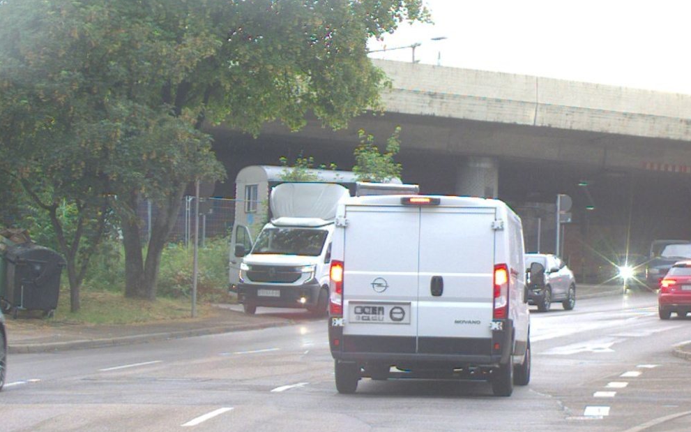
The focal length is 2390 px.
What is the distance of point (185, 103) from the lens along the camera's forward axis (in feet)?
177

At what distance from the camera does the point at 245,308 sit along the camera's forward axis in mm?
57006

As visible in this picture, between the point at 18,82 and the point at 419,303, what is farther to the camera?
the point at 18,82

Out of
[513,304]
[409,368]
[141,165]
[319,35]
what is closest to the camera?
[513,304]

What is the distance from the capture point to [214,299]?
57702 mm

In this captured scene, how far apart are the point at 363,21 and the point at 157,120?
7664 mm

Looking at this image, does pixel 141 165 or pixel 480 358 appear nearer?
pixel 480 358

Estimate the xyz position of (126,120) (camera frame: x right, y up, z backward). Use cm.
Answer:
(-437, 189, -4775)

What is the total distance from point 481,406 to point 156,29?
24.0m

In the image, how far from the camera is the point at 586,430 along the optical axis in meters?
22.3

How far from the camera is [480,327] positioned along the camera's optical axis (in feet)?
85.5

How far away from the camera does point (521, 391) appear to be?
26627 mm

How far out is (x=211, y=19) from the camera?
50.9 meters

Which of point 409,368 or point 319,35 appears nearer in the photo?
point 409,368

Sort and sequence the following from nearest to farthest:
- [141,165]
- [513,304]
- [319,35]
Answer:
[513,304], [141,165], [319,35]

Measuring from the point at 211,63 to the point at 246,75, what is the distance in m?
4.01

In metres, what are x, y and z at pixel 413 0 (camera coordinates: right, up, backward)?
(1.57, 4.90, -54.99)

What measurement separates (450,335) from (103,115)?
22.5 metres

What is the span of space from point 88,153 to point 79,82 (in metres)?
1.43

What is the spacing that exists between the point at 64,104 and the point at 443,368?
22073 millimetres

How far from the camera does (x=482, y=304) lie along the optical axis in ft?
85.5

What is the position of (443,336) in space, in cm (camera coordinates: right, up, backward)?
(107, -131, -2608)

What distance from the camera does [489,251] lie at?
26071mm
